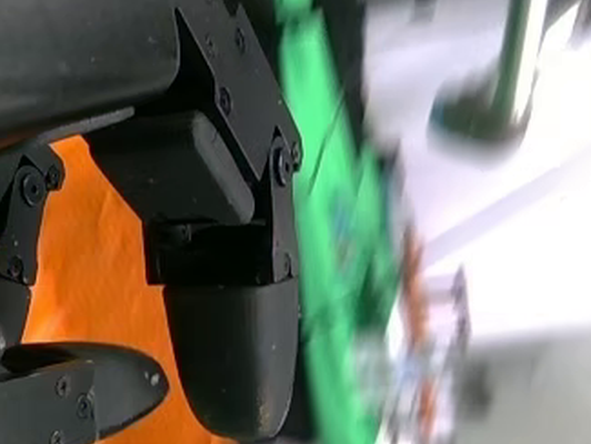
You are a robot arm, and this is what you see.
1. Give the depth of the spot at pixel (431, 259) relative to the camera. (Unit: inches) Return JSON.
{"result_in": 88}
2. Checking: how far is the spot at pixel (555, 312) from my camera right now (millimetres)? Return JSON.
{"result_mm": 2261}
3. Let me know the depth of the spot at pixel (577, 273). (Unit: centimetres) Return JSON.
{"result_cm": 220}
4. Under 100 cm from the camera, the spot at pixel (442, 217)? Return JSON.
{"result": false}
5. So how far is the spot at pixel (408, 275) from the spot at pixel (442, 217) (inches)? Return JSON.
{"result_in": 38}
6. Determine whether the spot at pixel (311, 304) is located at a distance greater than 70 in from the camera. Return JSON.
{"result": false}
